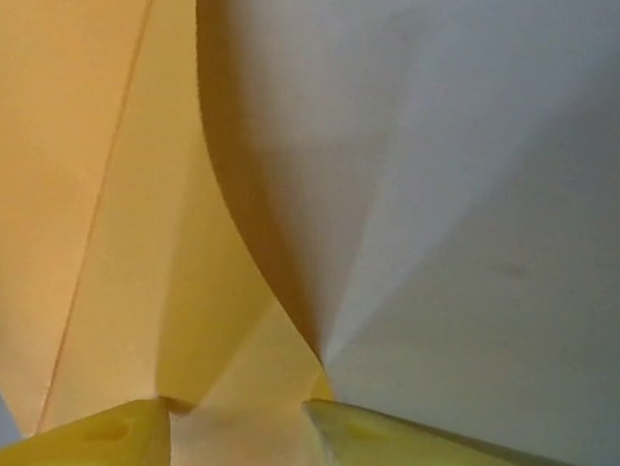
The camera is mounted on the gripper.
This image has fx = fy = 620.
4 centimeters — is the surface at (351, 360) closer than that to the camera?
Nope

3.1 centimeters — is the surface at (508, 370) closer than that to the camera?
Nope

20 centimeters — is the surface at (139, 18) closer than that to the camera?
Yep

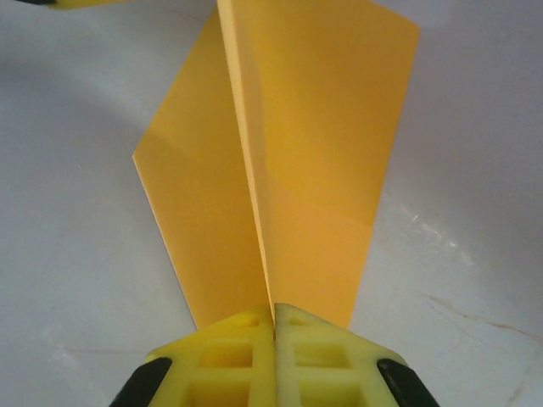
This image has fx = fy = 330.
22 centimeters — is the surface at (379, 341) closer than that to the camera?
Yep

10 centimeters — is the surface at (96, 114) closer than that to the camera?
Nope

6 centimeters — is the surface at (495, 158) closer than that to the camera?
Nope

